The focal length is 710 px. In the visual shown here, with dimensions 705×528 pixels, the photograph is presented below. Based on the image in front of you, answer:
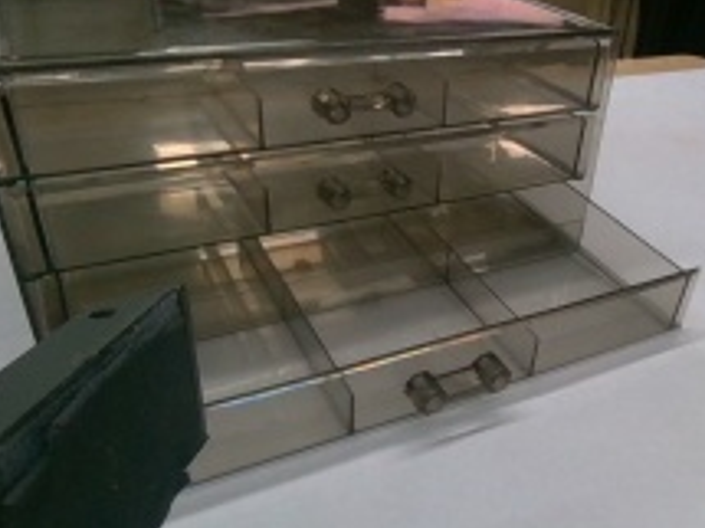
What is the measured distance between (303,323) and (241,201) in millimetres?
49

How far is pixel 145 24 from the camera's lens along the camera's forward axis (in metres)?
0.266

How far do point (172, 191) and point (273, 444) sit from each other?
9.3cm

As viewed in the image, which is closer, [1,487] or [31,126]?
[1,487]

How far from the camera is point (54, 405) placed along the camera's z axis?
0.225 ft

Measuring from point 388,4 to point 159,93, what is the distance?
12.1 centimetres

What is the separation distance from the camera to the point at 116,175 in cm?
24.6

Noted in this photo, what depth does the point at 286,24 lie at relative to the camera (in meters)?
0.275

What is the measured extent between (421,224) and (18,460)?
24.8 cm

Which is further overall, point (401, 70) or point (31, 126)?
point (401, 70)

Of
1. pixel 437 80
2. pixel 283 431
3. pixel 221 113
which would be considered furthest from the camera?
pixel 437 80

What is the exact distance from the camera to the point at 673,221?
1.208ft

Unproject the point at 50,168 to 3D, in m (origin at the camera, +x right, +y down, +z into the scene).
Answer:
(-0.091, -0.029, 0.238)

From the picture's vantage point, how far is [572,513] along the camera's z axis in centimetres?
20.0

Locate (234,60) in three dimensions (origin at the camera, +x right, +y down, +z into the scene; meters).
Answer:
(-0.037, -0.066, 0.242)

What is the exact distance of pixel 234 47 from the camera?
244 mm

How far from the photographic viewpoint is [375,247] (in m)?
0.297
